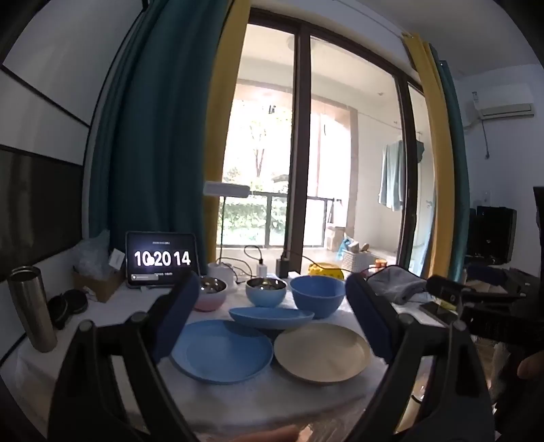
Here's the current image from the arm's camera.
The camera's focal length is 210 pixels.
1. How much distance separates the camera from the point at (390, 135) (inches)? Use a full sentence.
The range from the camera to the point at (390, 135) is 81 in.
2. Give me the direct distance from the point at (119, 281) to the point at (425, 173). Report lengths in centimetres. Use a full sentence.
The 3D distance between the point at (119, 281) and the point at (425, 173) comes to 267 cm.
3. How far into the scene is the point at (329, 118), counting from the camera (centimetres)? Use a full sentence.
The range from the camera to the point at (329, 118) is 233 cm.
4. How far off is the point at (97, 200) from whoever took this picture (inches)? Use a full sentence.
In camera coordinates, the point at (97, 200) has a depth of 20 in.
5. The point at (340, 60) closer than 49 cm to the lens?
No.
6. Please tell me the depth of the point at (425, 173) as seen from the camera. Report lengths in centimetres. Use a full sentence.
From the viewpoint of this photo, the point at (425, 173) is 183 cm away.
